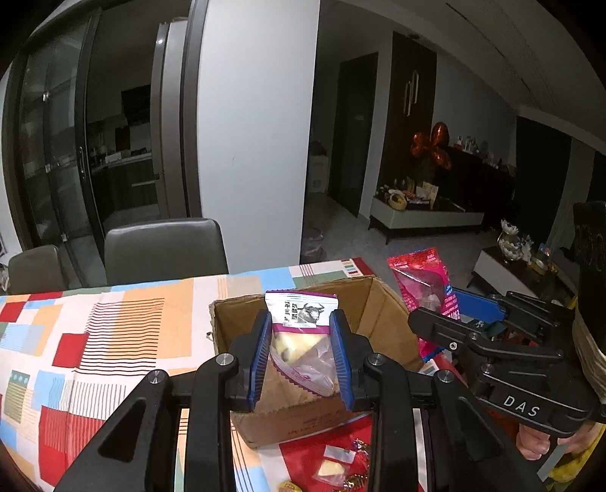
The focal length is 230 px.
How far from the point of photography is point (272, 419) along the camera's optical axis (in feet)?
0.540

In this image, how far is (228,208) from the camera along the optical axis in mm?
1238

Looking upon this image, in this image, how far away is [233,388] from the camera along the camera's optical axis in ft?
0.226

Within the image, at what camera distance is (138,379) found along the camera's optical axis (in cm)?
28.1

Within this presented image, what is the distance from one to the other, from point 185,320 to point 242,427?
309 mm

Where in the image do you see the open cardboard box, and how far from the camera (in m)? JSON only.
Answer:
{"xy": [378, 314], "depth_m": 0.328}

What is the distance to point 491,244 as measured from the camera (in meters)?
2.571

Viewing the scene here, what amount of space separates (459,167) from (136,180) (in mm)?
4284

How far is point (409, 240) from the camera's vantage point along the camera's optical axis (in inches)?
94.69

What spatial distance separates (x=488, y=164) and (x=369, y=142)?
2034 millimetres

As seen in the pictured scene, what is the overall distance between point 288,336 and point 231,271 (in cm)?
142.5

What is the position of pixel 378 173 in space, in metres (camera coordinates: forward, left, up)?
(2.295, -0.839, 0.898)

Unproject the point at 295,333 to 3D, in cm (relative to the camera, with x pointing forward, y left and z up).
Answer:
(11.9, 0.2, -4.0)

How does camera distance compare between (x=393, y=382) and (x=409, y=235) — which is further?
(x=409, y=235)

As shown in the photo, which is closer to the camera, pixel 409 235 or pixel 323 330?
pixel 323 330

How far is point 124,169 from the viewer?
230.9 cm

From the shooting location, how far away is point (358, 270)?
601mm

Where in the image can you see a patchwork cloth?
[94, 333]

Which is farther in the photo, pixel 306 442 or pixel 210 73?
pixel 210 73
